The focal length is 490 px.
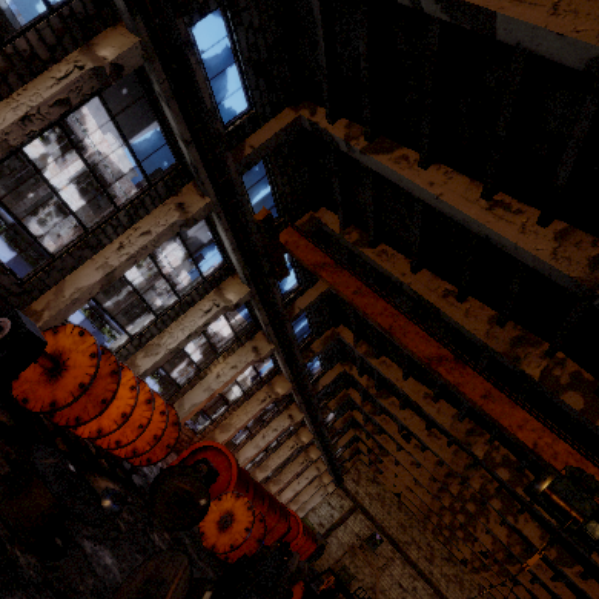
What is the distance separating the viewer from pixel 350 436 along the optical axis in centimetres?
4068

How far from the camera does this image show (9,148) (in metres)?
8.99

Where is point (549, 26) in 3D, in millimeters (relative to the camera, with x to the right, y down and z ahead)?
(3482, -3825, 7620)

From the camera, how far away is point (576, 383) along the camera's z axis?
13.8m

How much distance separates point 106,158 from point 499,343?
2839 cm

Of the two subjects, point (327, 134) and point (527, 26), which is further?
point (327, 134)

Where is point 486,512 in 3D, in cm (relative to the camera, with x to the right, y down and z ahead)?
(1051, 1224, 2845)

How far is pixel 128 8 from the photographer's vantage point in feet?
29.4

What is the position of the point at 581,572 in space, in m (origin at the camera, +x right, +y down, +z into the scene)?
(12.56, 12.36, 22.68)

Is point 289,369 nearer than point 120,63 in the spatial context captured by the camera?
No

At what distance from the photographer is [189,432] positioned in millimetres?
22266

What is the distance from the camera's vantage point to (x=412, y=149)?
12871 millimetres

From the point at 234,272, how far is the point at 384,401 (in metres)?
14.5

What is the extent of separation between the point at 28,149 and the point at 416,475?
32861 mm

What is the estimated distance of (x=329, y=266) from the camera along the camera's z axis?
15631 mm

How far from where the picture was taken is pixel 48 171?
30.5 meters

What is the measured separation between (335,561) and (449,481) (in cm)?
1908

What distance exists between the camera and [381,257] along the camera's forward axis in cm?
1679

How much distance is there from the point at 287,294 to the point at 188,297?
574 centimetres

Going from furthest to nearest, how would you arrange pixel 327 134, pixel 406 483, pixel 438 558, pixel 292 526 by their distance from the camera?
1. pixel 438 558
2. pixel 406 483
3. pixel 292 526
4. pixel 327 134

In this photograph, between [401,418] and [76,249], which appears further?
[401,418]

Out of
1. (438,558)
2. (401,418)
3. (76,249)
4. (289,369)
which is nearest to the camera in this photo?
(76,249)

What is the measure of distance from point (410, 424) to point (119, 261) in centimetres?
1979
